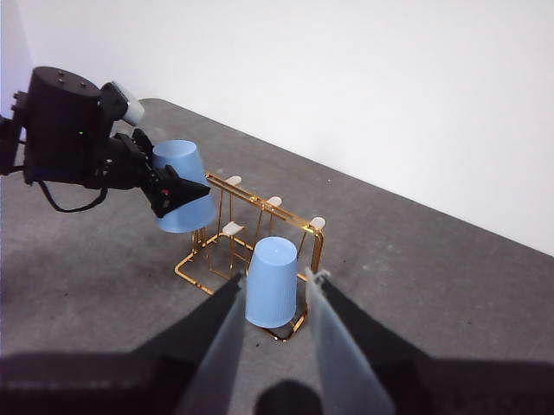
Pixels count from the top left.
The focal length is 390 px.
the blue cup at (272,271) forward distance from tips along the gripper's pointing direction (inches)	12.2
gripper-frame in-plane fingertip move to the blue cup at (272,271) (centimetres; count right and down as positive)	-1.4, 18.1
